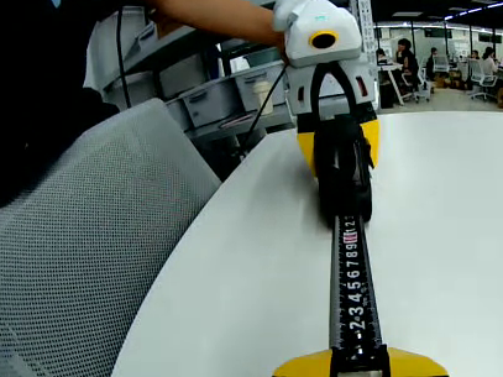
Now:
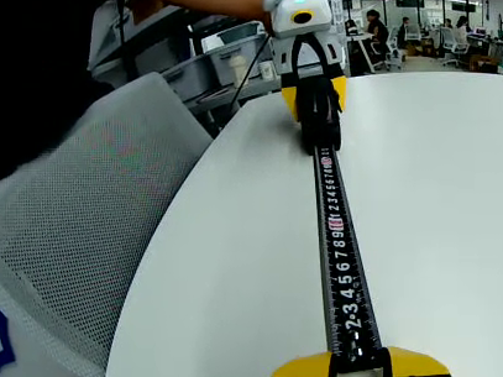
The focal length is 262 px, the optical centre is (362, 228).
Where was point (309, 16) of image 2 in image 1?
[332, 39]
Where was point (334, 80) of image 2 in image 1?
[364, 126]
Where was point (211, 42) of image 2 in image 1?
[239, 64]
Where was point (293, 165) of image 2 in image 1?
[309, 237]
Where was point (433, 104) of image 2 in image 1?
[480, 153]
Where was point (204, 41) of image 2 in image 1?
[233, 62]
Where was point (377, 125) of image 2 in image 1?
[417, 183]
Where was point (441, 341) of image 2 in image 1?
out of view
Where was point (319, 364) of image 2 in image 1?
on the gripper
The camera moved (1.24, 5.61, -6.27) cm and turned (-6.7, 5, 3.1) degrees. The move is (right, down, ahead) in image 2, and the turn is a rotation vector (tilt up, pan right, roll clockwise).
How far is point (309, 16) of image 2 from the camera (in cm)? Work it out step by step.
In image 1: (332, 39)
Lens distortion: too large to triangulate
Depth ≈ 24.2 cm
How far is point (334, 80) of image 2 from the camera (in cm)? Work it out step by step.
In image 1: (364, 126)
Lens distortion: too large to triangulate
Depth ≈ 30.4 cm
